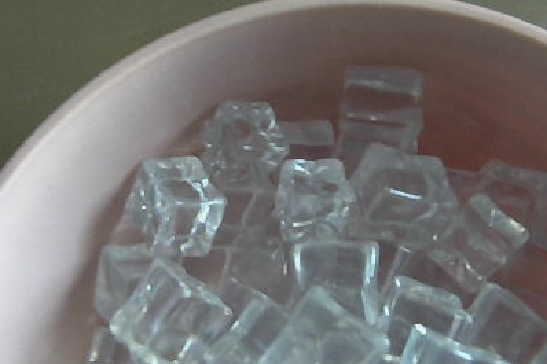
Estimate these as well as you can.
Q1. How wide does the hand have to open to take the ice at 173,203?
A1. 3.1cm

Q2. Range to the ice at 173,203?
1: 37.4cm
2: 18.6cm
A2. 2

